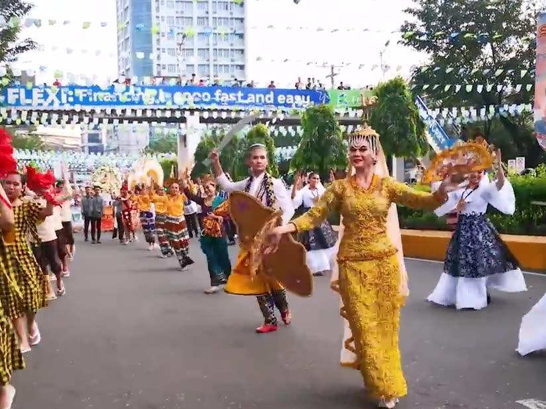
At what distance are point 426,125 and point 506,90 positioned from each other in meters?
6.98

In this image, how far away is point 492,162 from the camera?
4.76 meters

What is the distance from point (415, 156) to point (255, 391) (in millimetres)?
18253

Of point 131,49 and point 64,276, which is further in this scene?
point 131,49

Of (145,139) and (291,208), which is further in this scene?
(145,139)

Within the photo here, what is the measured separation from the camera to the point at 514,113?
24.8 meters

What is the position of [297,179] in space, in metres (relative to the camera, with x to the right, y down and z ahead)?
(0.32, -0.33, 9.21)

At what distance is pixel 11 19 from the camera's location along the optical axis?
1116cm

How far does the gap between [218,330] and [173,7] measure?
74.9 ft

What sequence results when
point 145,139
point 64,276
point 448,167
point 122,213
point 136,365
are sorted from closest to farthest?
1. point 448,167
2. point 136,365
3. point 64,276
4. point 122,213
5. point 145,139

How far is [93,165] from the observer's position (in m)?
45.9

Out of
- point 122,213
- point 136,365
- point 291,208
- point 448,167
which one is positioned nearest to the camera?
point 448,167

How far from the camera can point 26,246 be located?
6265mm

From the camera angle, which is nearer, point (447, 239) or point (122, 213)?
point (447, 239)

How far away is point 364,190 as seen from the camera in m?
4.89

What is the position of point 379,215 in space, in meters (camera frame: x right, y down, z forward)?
(0.72, 0.07, 4.84)

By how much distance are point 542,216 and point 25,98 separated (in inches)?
665

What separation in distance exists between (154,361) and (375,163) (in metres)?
2.60

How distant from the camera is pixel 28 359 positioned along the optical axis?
6.16 meters

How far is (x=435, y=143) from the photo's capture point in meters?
18.8

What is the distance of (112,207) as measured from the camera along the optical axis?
27.6m

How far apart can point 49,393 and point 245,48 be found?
1072 inches

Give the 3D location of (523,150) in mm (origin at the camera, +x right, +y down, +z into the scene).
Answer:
(10185, -2215, 29334)
